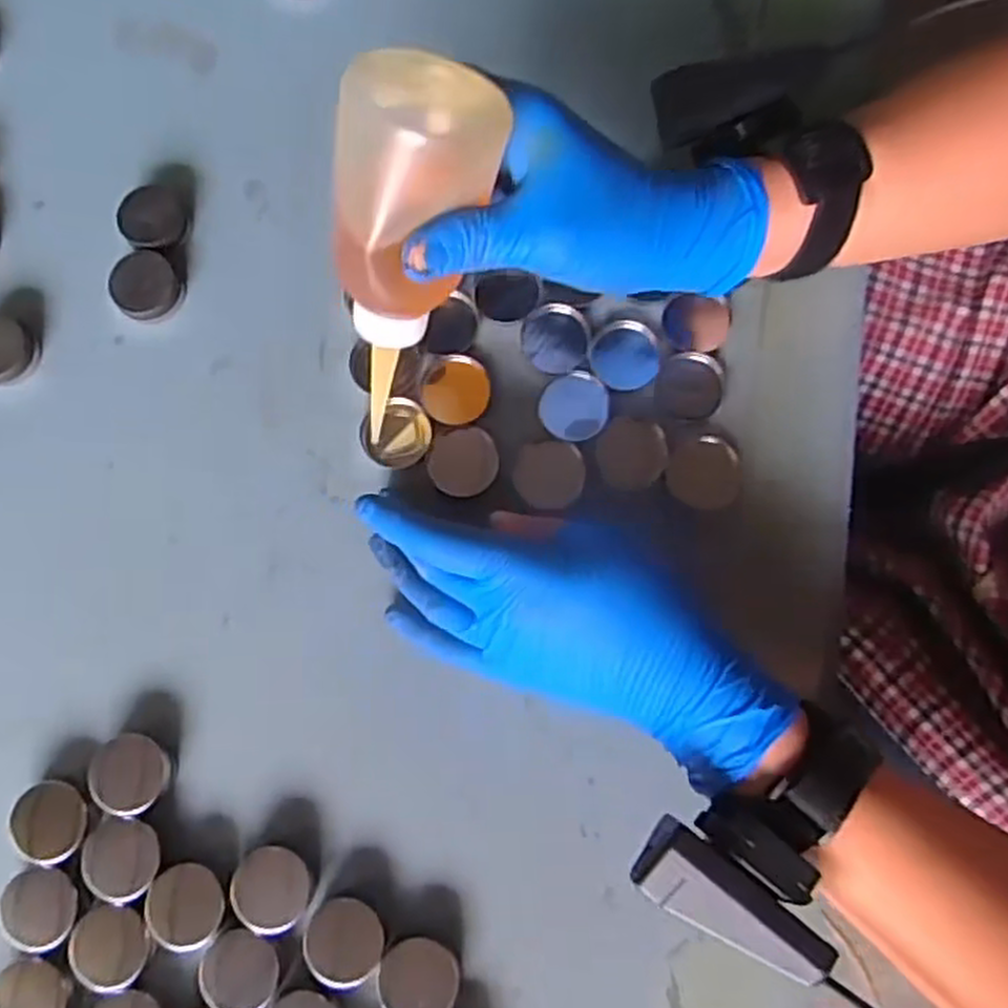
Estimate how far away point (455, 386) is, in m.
0.39
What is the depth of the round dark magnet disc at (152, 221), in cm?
40.8
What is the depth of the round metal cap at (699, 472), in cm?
38.6
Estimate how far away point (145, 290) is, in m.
0.40
